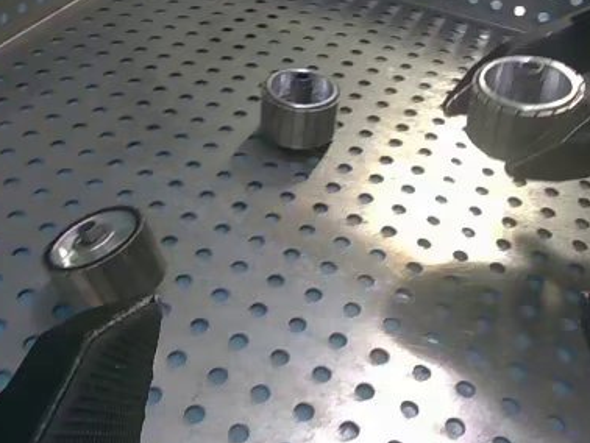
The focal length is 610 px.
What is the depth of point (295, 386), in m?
0.206
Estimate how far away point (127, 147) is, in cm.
28.9
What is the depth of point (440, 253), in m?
0.252
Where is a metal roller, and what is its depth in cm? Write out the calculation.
Pixel: (106, 259)
Endpoints: (55, 286), (153, 237)
Apparent span = sqrt((153 - 55)**2 + (286 - 237)**2) = 110 px
Actual span ~ 3.6 cm
Distance from the camera = focal length * actual span / apparent span = 610 * 3.6 / 110 = 20.0 cm
